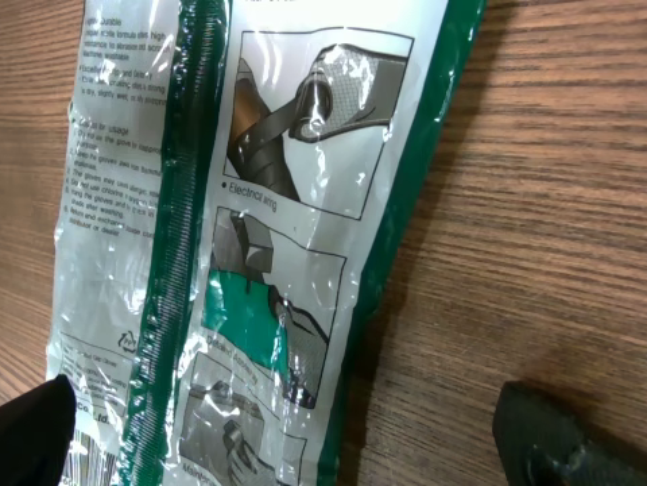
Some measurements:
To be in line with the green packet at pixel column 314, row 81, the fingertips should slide 0.7 centimetres to the right.
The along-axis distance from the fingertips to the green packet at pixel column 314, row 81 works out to 3.4 centimetres.
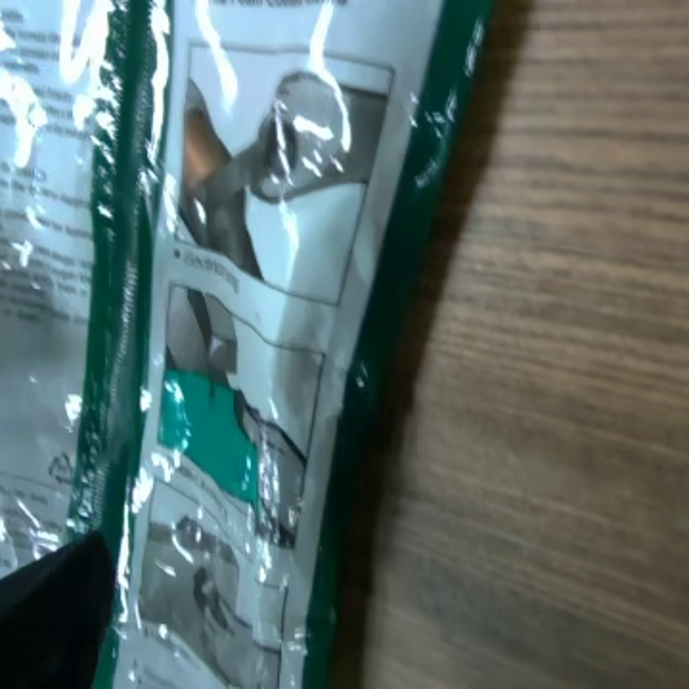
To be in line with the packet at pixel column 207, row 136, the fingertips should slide 3.9 centimetres to the left.
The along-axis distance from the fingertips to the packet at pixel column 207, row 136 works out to 5.1 centimetres.
